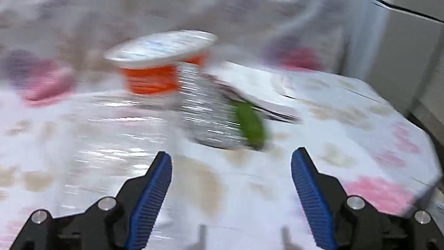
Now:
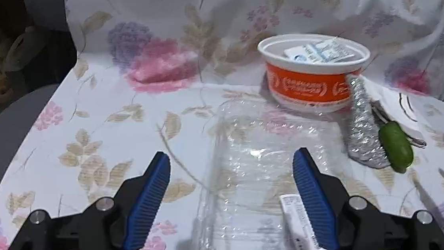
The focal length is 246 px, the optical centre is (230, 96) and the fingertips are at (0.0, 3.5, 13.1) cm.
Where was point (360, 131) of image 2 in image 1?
[194, 114]
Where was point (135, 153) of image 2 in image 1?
[21, 158]
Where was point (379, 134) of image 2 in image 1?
[231, 115]
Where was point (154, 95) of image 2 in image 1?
[41, 109]
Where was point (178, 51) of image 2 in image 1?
[57, 68]
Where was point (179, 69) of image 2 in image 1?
[60, 84]
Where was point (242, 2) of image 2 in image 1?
[98, 16]
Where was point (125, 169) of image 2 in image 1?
[15, 172]
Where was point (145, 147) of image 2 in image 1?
[29, 152]
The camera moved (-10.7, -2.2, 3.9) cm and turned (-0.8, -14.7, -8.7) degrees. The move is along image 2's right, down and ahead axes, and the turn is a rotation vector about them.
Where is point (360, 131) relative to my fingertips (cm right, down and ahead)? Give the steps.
Match in image 1: (194, 114)
Lens distortion: too large to triangulate
Depth by eye ≈ 23.4 cm
Right of the camera ≈ 13.8 cm
Down from the camera ≈ 3.8 cm
From the fingertips = (right, down, depth) − fingertips = (13.8, 3.8, 23.4) − (0.0, 3.5, 13.1) = (13.8, 0.3, 10.3) cm
Between the fingers? no
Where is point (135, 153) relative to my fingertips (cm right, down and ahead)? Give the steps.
Match in image 1: (21, 158)
Lens distortion: too large to triangulate
Depth by eye ≈ 24.1 cm
Right of the camera ≈ -10.1 cm
Down from the camera ≈ 6.1 cm
From the fingertips = (right, down, depth) − fingertips = (-10.1, 6.1, 24.1) − (0.0, 3.5, 13.1) = (-10.1, 2.6, 11.0) cm
Between the fingers? no
